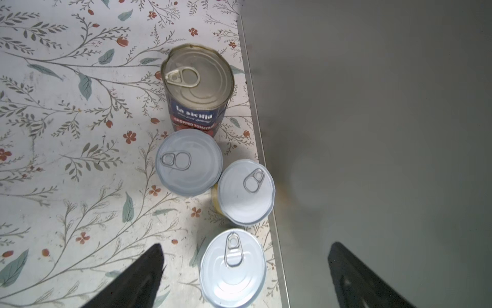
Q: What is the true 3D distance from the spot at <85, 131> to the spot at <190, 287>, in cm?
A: approx 23.8 cm
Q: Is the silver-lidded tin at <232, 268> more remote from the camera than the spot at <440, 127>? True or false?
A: true
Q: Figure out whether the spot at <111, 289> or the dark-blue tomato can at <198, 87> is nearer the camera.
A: It's the spot at <111, 289>.
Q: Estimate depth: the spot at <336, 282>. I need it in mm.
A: The camera is 88 mm from the spot at <336, 282>.
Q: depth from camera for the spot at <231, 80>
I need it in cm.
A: Approximately 19.5 cm.
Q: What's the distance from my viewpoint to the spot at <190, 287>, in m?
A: That's 0.222 m.
